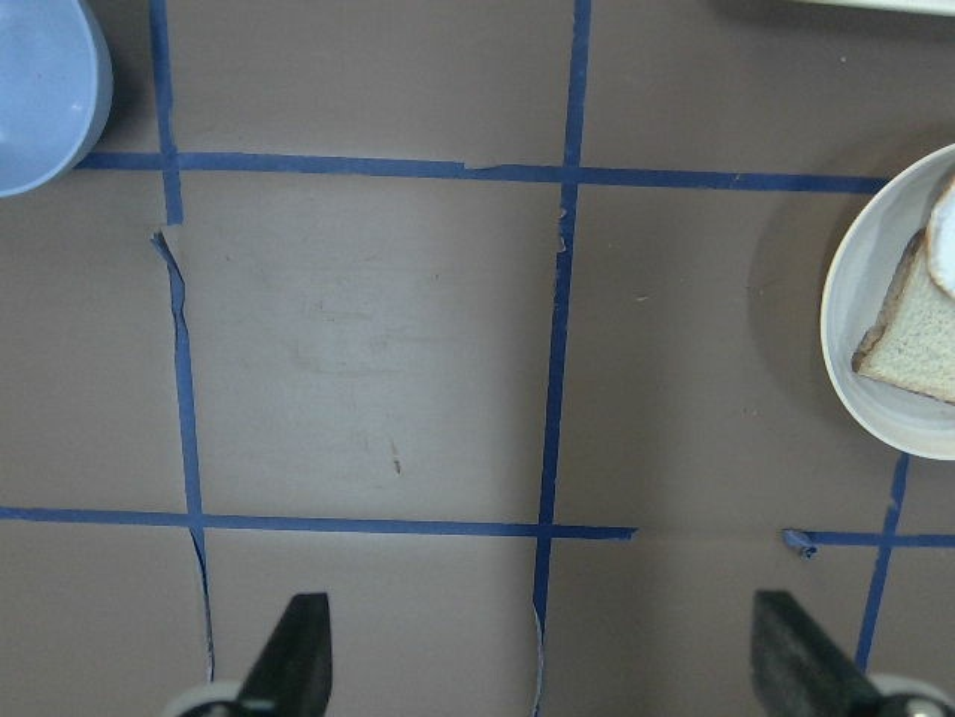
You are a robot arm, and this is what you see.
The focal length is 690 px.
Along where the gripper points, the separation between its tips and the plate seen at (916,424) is 28.9 cm.
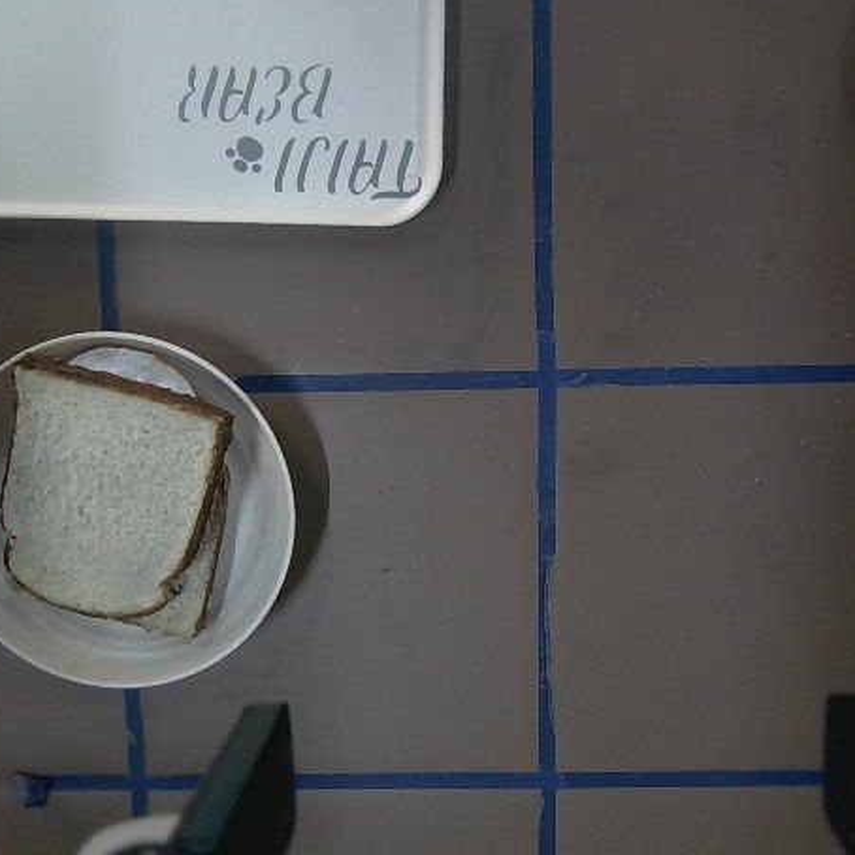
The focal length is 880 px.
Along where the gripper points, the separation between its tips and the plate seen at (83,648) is 32.9 cm.
